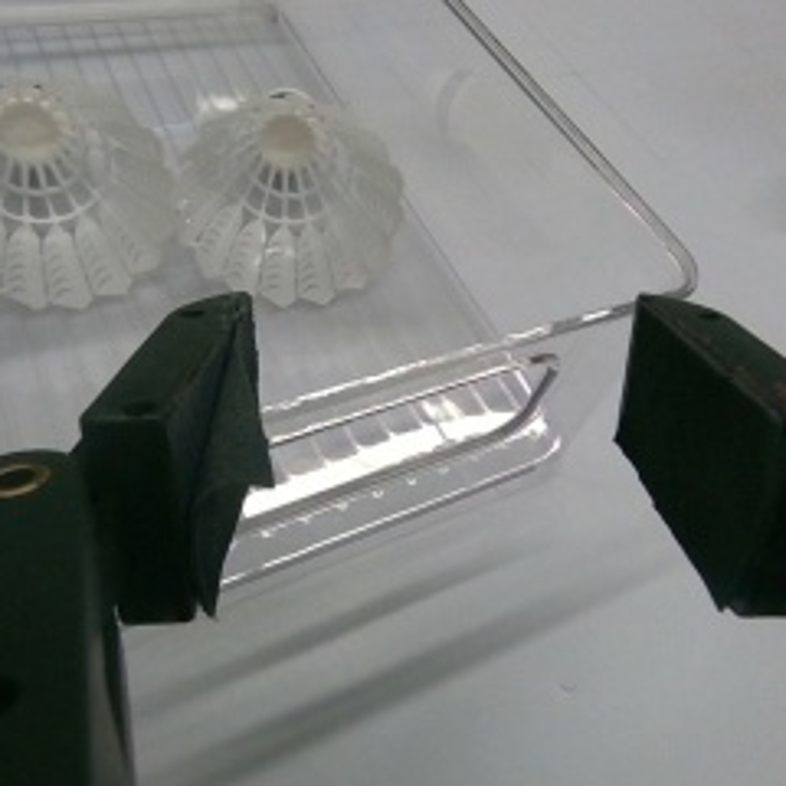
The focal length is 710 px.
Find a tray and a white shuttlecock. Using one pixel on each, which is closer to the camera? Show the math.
Tray: pixel (433, 378), depth ≈ 13.2 cm
White shuttlecock: pixel (37, 175), depth ≈ 21.7 cm
Compare the depths: 13.2 < 21.7
Closer: tray
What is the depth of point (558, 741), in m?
0.167
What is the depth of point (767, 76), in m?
0.378
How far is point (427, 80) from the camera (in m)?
0.314
